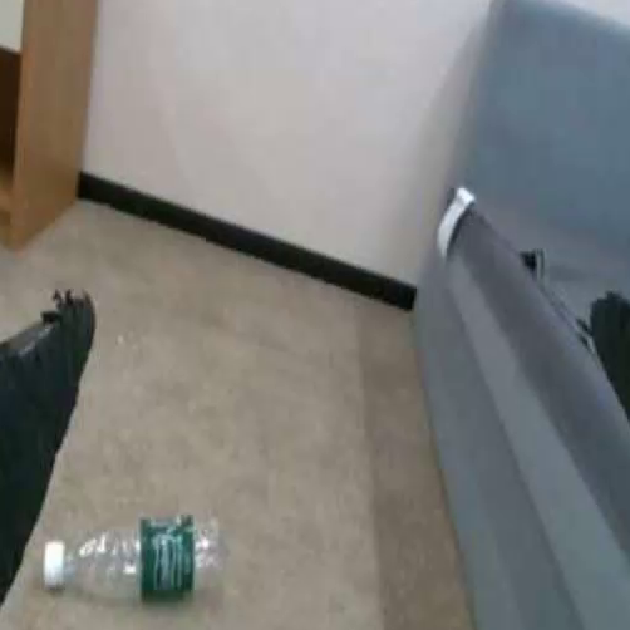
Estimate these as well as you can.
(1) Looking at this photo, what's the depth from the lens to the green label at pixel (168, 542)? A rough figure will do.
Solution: About 62 cm
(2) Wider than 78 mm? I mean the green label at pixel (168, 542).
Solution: No
